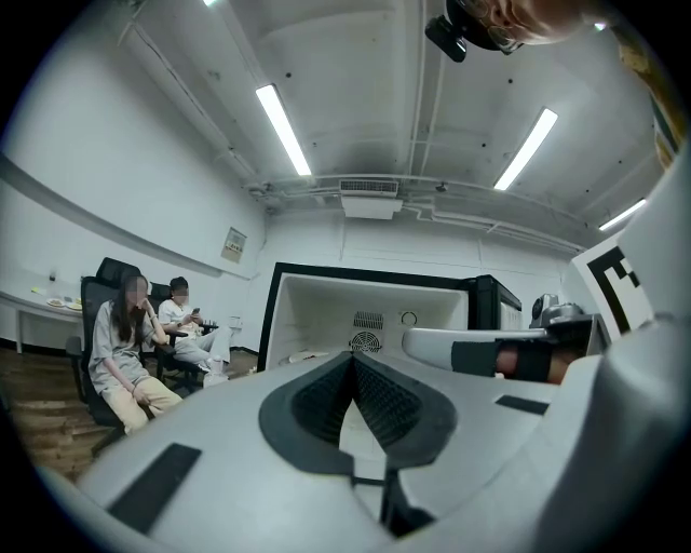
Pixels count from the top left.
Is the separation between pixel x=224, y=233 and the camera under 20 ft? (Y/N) Y.
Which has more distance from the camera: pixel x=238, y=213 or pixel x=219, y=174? My answer is pixel x=238, y=213.
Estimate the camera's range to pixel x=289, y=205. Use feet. I'd say 10.4 ft.
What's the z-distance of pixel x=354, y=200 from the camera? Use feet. 7.9 ft, roughly.
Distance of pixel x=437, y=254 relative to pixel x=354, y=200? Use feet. They're about 5.5 ft apart.
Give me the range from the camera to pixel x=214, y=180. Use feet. Approximately 5.9 ft.
